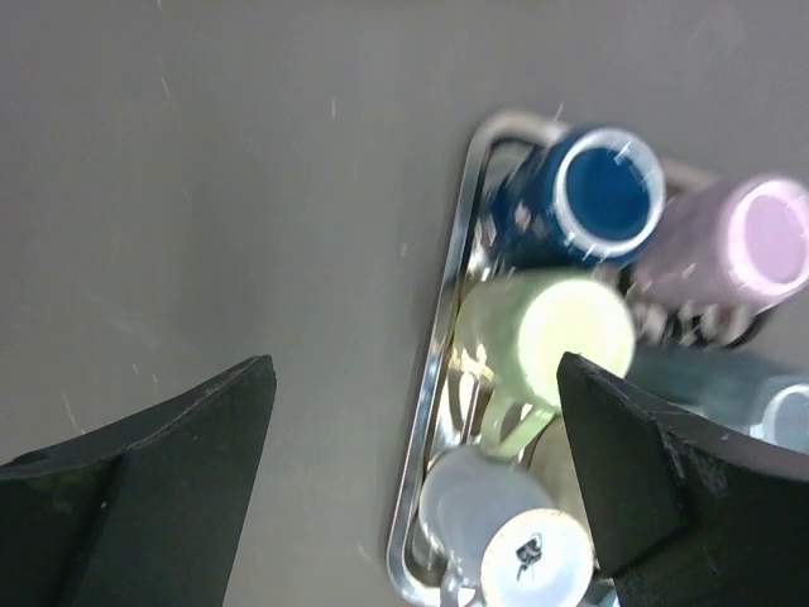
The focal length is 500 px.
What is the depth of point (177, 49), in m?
0.31
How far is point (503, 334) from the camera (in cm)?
27.6
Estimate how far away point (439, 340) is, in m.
0.35
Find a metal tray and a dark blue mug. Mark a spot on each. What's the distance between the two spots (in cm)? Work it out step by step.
Metal tray: at (450, 401), depth: about 34.9 cm
Dark blue mug: at (583, 202), depth: about 28.0 cm
Gap in the image plane: about 14.4 cm
Depth gap = 34.9 - 28.0 = 6.9 cm
Distance = sqrt(gap in the image plane^2 + depth gap^2) = sqrt(14.4^2 + 6.9^2) = 16.0 cm
